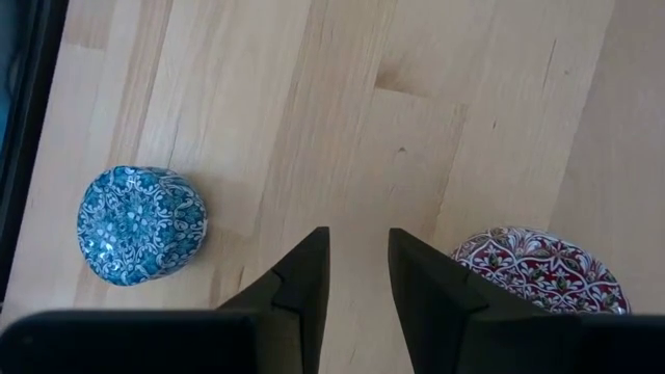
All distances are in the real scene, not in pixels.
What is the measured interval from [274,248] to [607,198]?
15.1 centimetres

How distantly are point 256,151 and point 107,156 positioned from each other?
10.5cm

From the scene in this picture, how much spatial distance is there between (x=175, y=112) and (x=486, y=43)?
171 mm

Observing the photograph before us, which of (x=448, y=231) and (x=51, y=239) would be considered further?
(x=51, y=239)

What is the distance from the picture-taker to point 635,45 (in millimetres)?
137

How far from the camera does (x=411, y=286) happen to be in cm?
8.2

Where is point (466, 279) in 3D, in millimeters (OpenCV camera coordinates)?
(28, 19, 70)

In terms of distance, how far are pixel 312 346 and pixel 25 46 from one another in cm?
29.8

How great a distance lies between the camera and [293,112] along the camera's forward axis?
177mm

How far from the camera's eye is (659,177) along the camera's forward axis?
133 mm

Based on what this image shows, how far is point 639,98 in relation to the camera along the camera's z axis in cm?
13.6

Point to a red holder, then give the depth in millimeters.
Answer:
[546, 267], 113 millimeters

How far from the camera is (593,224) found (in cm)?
13.9

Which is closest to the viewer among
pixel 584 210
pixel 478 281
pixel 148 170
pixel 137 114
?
pixel 478 281

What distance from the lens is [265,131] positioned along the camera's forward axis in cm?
18.1

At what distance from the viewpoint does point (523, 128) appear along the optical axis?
0.15m

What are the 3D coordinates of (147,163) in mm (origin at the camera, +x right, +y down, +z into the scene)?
(-111, -14, 202)

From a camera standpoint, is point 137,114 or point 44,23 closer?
point 137,114
